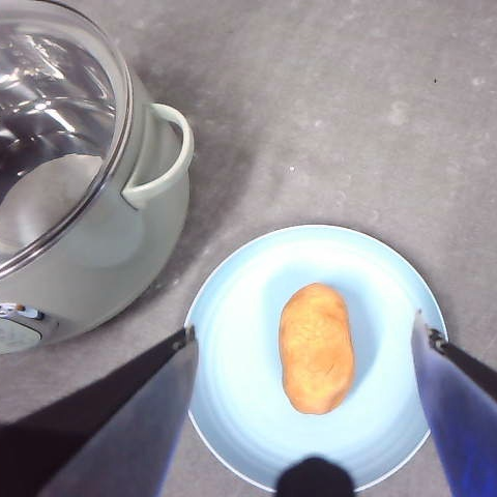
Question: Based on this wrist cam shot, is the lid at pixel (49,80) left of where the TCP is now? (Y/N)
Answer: Y

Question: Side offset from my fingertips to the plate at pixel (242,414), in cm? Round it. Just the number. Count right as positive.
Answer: -1

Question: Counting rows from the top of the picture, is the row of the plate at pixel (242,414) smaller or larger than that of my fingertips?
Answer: larger

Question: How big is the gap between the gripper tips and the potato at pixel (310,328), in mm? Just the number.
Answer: 184

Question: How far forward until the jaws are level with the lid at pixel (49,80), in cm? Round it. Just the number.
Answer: 29

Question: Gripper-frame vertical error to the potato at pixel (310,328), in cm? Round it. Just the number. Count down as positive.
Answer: 9

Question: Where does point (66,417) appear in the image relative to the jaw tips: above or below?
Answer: below

